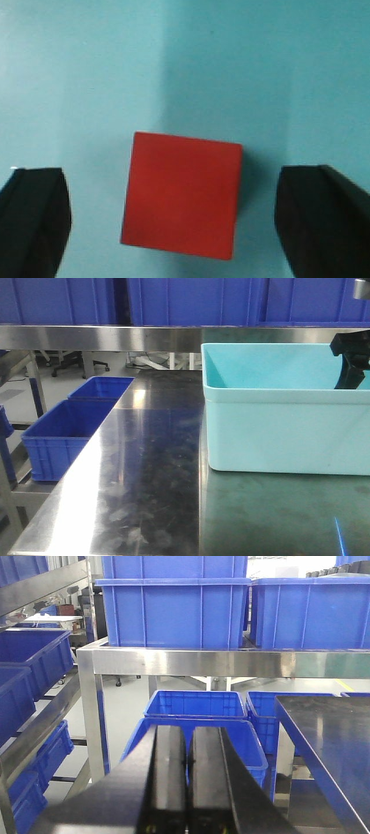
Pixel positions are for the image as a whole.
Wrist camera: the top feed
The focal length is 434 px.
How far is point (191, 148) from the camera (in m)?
0.14
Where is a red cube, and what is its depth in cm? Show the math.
Pixel: (181, 196)
Endpoints: (176, 252), (190, 138)
Span in pixels = sqrt((190 - 176)^2 + (252 - 138)^2) = 115 px
Physical span ≈ 3.5 cm
Depth = focal length * physical span / span in pixels = 434 * 3.5 / 115 = 13.2 cm
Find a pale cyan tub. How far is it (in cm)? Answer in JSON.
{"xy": [147, 15], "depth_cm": 18.3}
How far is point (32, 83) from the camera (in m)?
0.18
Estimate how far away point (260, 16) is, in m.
0.18
